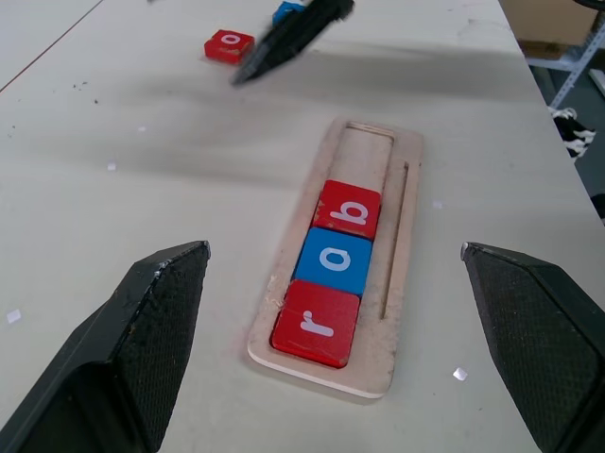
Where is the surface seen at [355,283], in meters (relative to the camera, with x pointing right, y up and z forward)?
(0.024, -0.023, 0.160)

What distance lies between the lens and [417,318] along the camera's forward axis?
0.160m

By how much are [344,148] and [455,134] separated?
80 millimetres

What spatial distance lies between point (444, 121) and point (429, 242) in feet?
0.357

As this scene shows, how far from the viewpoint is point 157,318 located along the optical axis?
0.071m

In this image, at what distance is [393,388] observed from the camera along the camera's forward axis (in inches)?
5.58

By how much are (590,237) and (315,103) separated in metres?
0.183

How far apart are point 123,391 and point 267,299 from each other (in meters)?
0.098

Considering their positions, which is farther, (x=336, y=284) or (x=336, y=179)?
(x=336, y=179)

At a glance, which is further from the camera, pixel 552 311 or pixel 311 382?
pixel 311 382

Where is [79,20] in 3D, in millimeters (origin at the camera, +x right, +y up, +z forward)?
(-185, 177, 307)

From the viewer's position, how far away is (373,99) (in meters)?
0.262

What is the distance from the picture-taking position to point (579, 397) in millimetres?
60

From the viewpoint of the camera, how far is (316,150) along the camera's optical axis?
224 millimetres

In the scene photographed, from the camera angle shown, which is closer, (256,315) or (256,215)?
(256,315)

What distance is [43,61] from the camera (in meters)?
0.265

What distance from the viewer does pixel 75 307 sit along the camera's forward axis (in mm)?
154

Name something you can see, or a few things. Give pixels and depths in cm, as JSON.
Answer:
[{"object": "red block", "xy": [229, 44], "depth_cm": 28.0}]
